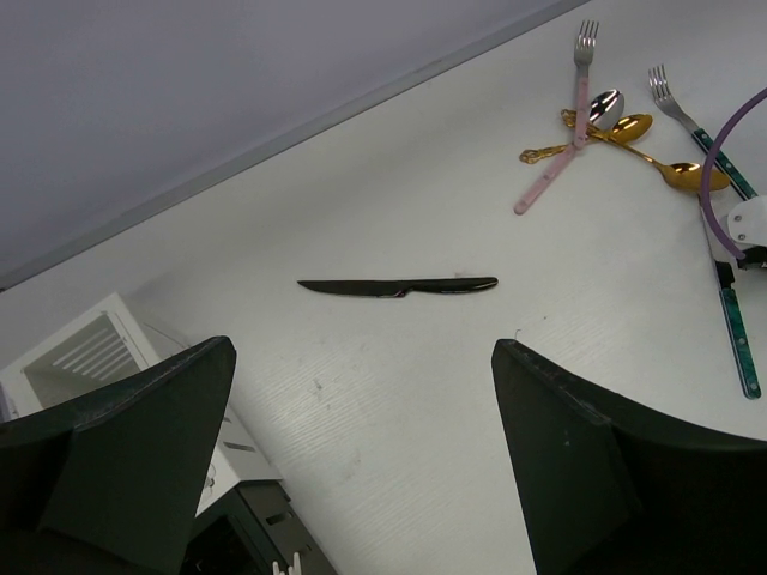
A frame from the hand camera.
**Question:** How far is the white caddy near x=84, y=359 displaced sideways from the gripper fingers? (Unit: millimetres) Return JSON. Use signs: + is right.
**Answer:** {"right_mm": -245}

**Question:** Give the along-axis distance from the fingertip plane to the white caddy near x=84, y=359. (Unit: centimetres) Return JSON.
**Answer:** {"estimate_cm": 12.4}

